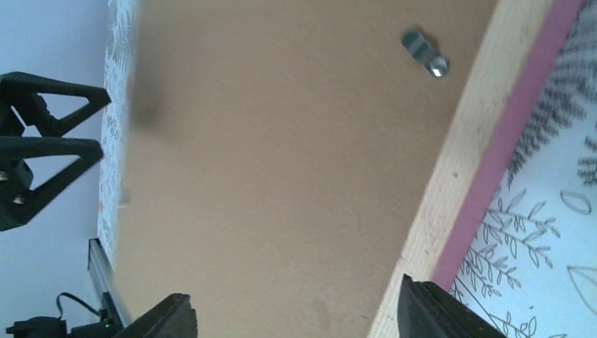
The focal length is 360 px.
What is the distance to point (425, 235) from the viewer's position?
152mm

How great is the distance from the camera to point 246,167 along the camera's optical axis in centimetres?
26.9

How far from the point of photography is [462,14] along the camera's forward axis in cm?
14.4

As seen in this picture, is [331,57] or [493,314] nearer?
[493,314]

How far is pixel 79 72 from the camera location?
28.21 inches

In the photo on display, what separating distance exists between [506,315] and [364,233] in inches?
2.67

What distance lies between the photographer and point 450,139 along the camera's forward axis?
0.146 metres

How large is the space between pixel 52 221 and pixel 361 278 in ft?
2.657

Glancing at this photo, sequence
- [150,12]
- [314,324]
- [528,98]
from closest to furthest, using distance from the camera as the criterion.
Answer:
1. [528,98]
2. [314,324]
3. [150,12]

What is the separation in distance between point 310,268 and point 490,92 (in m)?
0.129

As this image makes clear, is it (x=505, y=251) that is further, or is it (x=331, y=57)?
(x=331, y=57)

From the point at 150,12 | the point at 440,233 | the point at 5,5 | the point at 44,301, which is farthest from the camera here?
the point at 44,301

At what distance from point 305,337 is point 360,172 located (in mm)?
102

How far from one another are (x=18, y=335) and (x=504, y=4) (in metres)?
0.662

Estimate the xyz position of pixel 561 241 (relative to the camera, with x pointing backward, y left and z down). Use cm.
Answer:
(-11.7, -8.4, 2.3)

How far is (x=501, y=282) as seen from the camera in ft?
0.427

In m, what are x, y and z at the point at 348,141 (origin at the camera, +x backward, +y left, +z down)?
(-0.190, -0.026, -0.014)

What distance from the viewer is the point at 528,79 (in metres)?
0.124

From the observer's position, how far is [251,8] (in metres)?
0.271

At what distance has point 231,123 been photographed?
29.0 centimetres

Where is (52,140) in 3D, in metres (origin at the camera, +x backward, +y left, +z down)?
(-0.246, 0.171, -0.020)

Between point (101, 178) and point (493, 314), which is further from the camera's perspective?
point (101, 178)

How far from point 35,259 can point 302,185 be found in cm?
80.9
